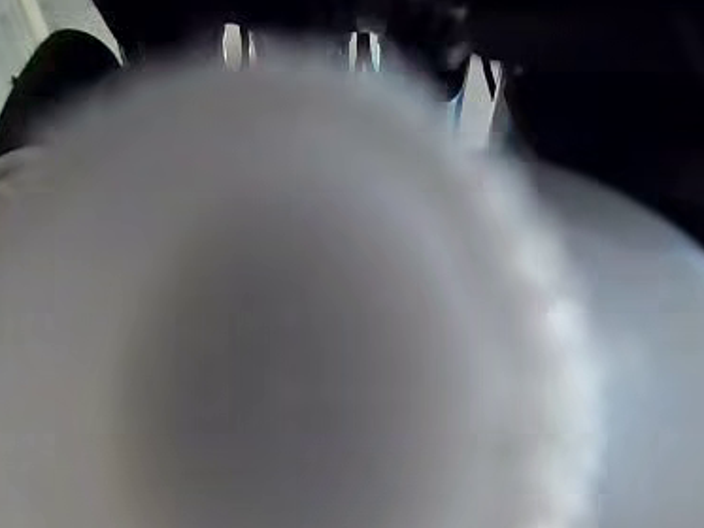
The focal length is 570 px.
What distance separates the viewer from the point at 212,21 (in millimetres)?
70

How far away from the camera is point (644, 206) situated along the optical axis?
0.166ft

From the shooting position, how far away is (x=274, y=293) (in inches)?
2.14

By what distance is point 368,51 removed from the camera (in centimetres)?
6.8

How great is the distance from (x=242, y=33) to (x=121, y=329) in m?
0.036

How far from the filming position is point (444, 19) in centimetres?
5.4

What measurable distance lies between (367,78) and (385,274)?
0.018m

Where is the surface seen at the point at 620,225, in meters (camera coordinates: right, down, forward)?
(0.026, -0.004, 0.052)

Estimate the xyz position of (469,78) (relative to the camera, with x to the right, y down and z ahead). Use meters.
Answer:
(0.019, -0.030, 0.091)

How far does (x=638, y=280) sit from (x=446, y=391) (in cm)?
2.2

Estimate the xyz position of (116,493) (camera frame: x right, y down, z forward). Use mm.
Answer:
(-22, 22, 56)

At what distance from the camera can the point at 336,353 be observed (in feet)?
0.175

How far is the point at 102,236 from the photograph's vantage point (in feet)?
0.195

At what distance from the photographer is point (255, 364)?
5.5 centimetres

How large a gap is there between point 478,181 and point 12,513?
5.6cm

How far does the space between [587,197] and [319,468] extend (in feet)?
0.120

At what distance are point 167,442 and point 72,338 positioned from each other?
14 mm

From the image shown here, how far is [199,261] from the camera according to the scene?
0.057 m
